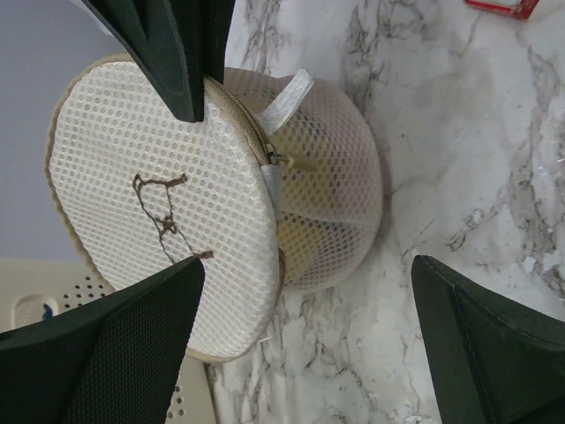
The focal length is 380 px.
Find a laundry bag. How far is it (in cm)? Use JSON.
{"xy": [245, 189], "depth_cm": 15.9}
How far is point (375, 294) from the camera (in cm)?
26.3
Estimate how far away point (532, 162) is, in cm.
20.3
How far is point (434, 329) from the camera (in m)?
0.121
